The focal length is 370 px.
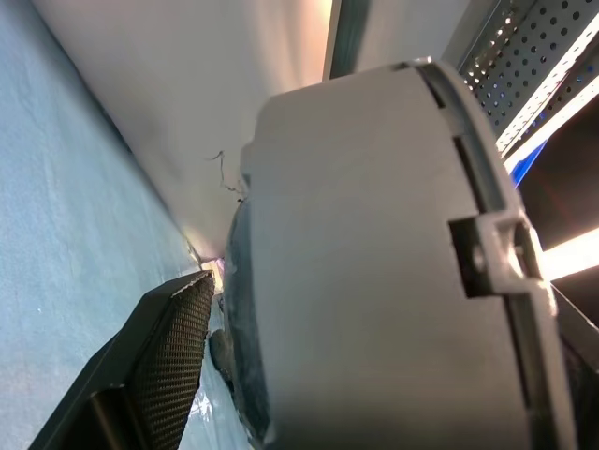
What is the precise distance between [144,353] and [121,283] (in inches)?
15.30

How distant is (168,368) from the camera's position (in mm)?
74

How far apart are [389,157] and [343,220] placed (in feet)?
0.047

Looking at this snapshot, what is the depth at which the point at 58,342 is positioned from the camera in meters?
0.265

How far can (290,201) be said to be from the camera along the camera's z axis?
2.60 inches

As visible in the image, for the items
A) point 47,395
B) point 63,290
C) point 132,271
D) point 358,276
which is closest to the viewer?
point 358,276

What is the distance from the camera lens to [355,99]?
0.072 meters

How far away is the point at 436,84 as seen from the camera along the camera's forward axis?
2.78 inches

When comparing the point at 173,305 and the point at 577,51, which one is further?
the point at 577,51

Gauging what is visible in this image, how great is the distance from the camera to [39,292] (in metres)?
0.265

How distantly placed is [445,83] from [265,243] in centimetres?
4.6

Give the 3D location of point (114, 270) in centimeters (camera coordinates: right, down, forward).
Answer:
(-20.7, 4.2, 40.7)

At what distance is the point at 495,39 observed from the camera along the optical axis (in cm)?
53.0

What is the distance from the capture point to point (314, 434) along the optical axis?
6.1cm

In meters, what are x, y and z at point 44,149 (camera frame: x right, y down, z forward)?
(-0.243, -0.080, 0.342)

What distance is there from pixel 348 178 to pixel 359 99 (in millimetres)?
18

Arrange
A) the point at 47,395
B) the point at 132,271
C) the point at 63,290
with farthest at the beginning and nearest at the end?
1. the point at 132,271
2. the point at 63,290
3. the point at 47,395

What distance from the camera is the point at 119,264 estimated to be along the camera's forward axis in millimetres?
423

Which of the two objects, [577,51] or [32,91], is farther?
[577,51]

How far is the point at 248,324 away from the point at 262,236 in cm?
1.6

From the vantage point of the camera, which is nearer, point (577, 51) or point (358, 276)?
point (358, 276)

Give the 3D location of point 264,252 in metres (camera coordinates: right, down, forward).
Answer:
(-0.006, 0.004, 0.066)

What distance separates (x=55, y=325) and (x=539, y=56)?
63.6cm
